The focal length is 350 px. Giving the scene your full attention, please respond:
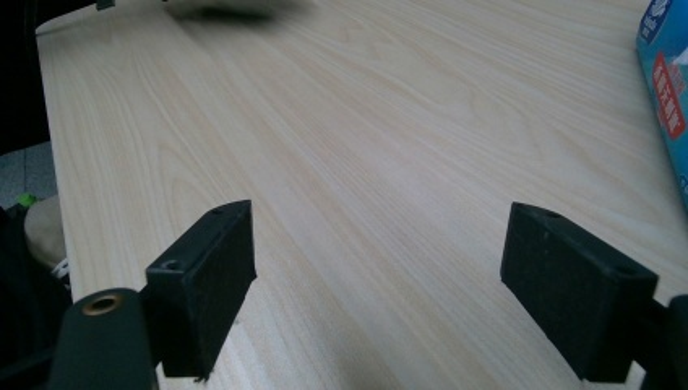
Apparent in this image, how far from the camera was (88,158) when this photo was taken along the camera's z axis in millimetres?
244

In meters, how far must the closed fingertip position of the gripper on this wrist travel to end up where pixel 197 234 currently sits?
0.054

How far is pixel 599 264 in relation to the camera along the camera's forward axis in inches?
2.61

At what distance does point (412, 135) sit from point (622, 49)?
0.510 ft

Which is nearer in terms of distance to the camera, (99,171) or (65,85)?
(99,171)

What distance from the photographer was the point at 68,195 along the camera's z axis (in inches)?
8.76

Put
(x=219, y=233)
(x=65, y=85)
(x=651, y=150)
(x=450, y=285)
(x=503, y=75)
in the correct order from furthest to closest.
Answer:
(x=65, y=85), (x=503, y=75), (x=651, y=150), (x=450, y=285), (x=219, y=233)

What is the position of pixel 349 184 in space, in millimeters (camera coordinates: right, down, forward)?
(3, -6, 193)

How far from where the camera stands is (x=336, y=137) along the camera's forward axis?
0.219m

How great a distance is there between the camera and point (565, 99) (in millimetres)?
209

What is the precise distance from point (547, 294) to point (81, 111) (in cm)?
34.5

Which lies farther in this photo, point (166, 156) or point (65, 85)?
point (65, 85)

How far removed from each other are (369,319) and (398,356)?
18 millimetres

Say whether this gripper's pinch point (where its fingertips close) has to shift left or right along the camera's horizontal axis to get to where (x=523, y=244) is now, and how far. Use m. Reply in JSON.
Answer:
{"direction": "right", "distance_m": 0.037}

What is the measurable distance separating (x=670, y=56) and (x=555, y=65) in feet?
0.210

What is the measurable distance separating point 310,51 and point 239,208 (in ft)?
0.771

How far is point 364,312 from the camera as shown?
0.484 ft

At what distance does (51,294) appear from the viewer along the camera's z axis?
0.265 meters

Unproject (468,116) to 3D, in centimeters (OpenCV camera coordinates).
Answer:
(7.5, -4.7, 21.2)

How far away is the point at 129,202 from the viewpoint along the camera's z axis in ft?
0.690

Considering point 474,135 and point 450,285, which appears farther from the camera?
point 474,135

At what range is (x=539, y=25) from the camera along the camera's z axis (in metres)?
0.263

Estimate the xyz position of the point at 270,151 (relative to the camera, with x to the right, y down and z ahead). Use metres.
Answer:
(-0.046, -0.027, 0.220)

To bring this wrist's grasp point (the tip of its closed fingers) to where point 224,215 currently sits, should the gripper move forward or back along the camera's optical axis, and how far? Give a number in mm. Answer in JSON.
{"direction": "back", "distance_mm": 26}

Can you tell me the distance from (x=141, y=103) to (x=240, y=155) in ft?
0.400

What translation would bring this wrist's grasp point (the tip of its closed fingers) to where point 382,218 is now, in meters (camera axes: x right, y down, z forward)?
(0.010, 0.005, 0.063)

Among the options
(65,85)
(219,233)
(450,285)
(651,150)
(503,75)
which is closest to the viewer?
(219,233)
